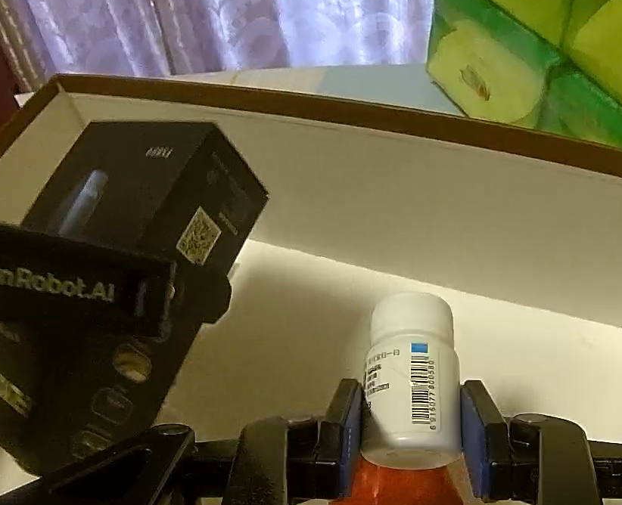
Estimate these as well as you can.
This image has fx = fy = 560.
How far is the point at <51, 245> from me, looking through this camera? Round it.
0.11 m
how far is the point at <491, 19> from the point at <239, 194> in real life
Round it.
0.20 m
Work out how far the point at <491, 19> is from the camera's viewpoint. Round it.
0.30 m
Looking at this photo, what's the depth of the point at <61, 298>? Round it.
0.11 m
